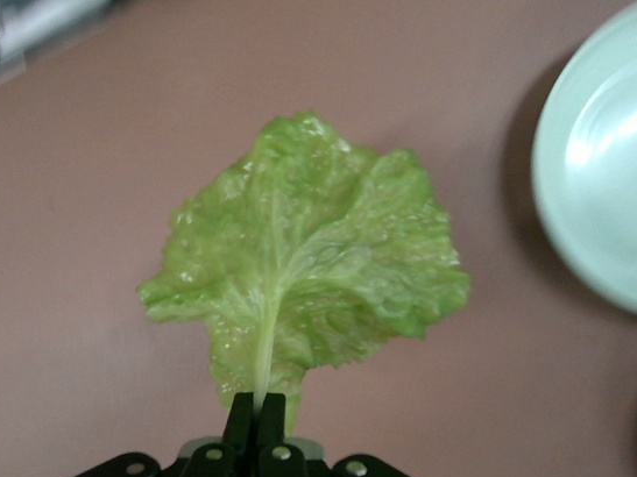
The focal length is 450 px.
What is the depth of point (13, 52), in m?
0.34
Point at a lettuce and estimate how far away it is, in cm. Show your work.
Position in the image: (312, 255)
Endpoints: (211, 348), (419, 168)
Size in the image = √((419 - 211)² + (348 - 168)²) = 275 px
Real size ≈ 10.2 cm
Depth = focal length × real size / size in the image = 450 × 10.2 / 275 = 16.7 cm
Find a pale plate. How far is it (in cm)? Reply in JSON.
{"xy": [594, 141], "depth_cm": 29.2}
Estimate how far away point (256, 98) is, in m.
0.32
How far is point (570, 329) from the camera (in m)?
0.31
